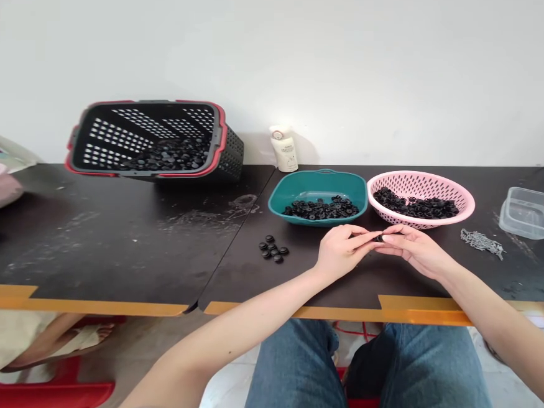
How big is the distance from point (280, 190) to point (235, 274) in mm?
245

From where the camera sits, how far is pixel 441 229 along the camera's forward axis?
370mm

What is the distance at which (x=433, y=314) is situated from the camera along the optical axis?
0.806ft

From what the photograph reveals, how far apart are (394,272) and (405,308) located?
8.7cm

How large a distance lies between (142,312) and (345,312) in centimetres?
33.5

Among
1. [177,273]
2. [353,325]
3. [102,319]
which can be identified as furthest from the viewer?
[102,319]

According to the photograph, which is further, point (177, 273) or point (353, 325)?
point (353, 325)

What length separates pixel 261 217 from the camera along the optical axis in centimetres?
52.7

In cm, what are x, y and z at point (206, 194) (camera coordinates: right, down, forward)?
(-18.0, -3.8, 66.3)

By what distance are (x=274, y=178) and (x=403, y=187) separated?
0.40 metres

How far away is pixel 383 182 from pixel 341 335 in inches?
36.36

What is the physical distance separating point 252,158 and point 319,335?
0.71 metres

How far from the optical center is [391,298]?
28.2 cm

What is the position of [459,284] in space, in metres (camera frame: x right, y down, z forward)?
(0.263, 0.155, 0.218)

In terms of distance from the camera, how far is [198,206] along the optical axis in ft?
2.03

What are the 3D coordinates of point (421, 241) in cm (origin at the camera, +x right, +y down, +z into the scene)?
(23.5, 8.0, 26.3)

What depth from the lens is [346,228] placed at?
296 millimetres

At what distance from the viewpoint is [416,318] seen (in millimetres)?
252

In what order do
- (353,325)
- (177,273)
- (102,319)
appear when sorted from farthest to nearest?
(102,319), (353,325), (177,273)

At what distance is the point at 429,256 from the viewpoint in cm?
24.1

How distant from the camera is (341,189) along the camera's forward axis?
1.864 feet
